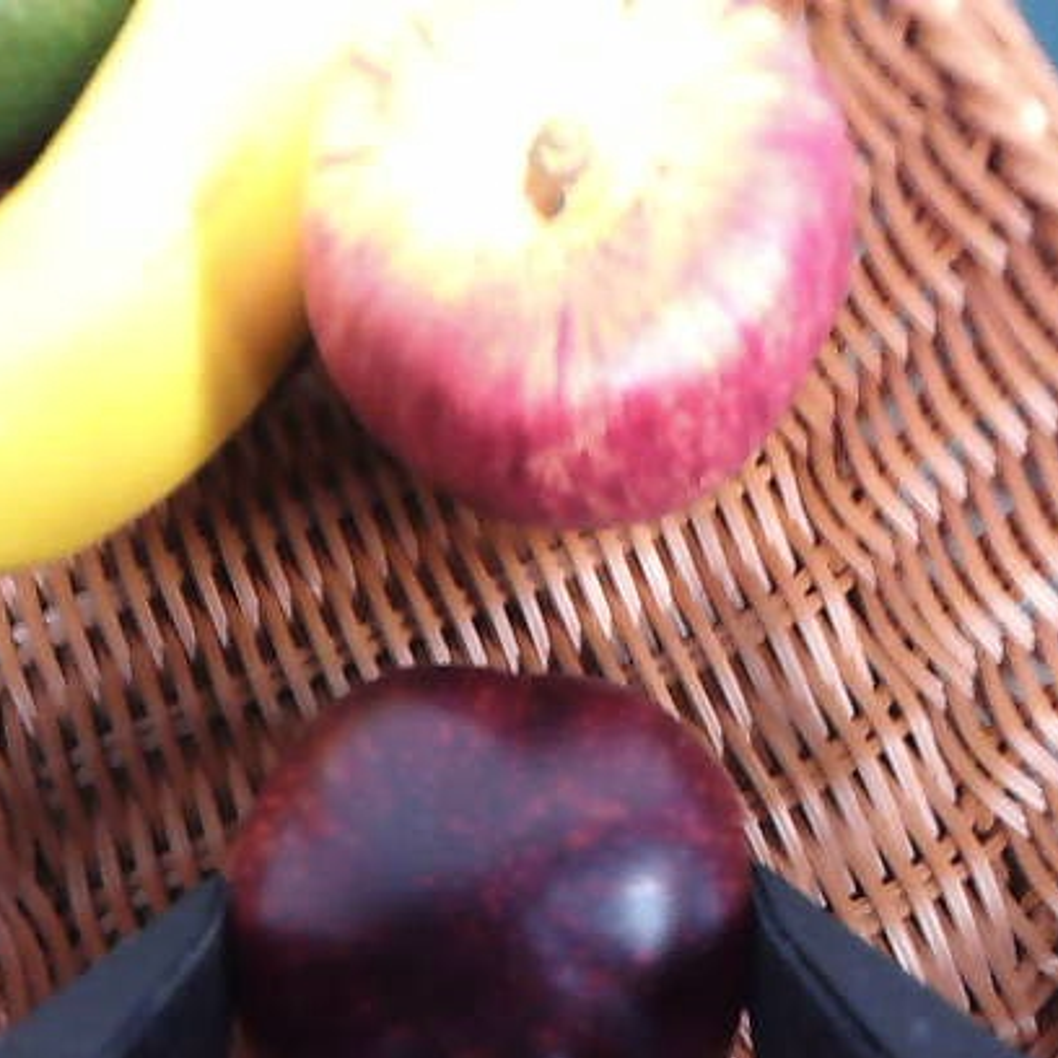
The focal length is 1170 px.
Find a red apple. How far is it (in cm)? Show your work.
Pixel: (579, 247)
Endpoints: (307, 264), (849, 264)
Size in the image = 849 - 307 = 542 px
Actual size: about 6.3 cm
Depth = focal length * actual size / size in the image = 1170 * 6.3 / 542 = 13.6 cm
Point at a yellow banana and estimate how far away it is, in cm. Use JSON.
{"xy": [37, 390], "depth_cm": 13.4}
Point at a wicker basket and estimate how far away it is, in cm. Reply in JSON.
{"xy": [1046, 597], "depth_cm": 15.6}
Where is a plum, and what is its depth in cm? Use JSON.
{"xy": [499, 937], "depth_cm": 10.1}
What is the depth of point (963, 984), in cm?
17.0
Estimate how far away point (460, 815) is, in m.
0.106
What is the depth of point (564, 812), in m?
0.106
